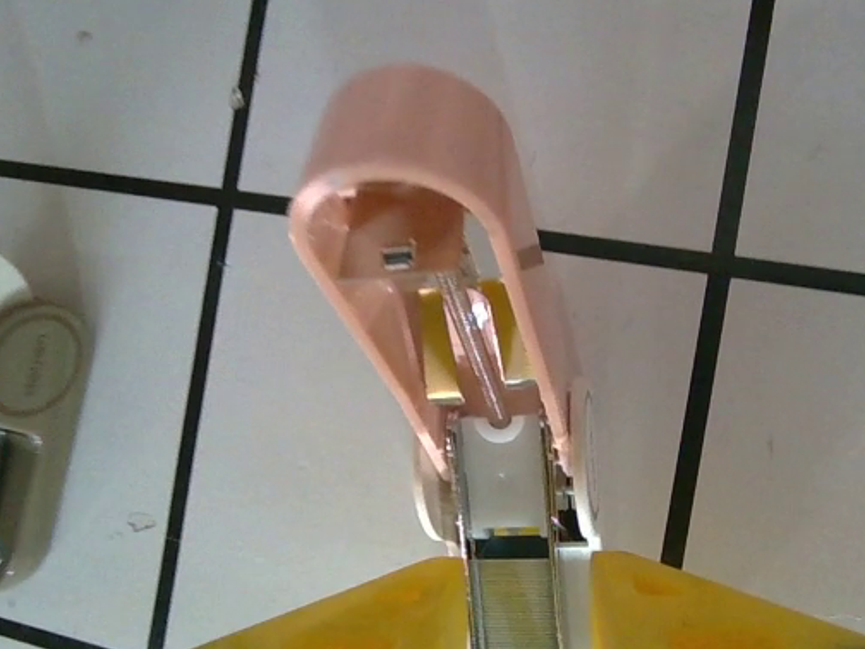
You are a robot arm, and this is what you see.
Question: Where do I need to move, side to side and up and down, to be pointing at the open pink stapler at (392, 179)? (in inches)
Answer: 0.5 inches left and 2.3 inches up

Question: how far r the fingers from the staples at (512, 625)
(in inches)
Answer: About 0.8 inches

